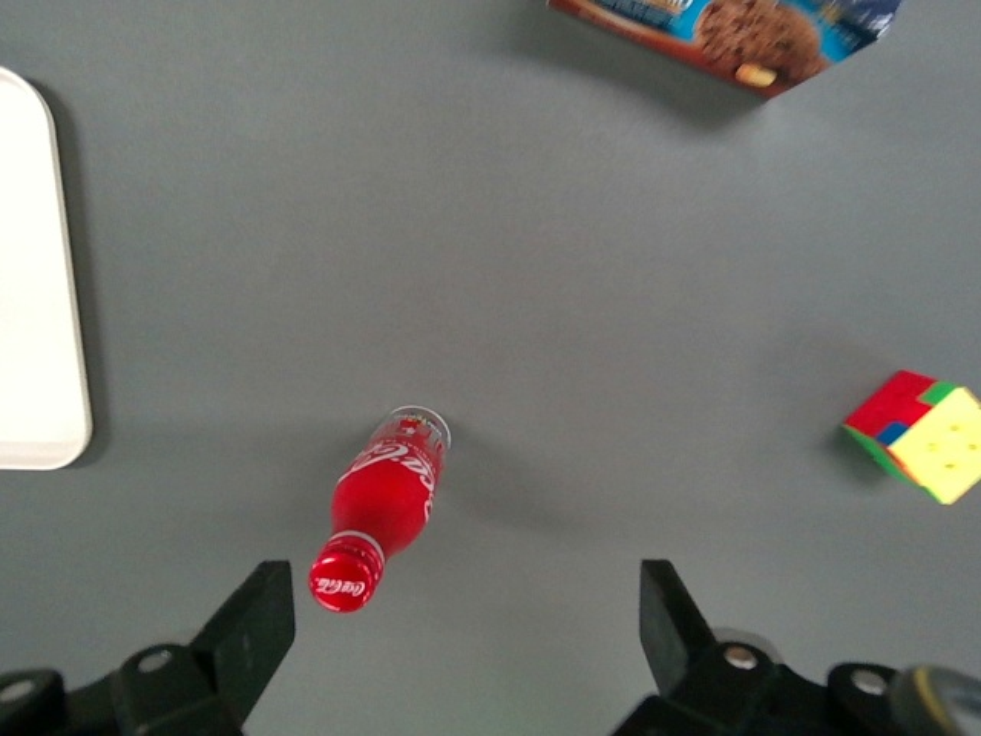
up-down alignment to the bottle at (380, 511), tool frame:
down: 3 centimeters
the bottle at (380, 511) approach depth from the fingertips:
13 centimeters
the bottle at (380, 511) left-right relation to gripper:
left
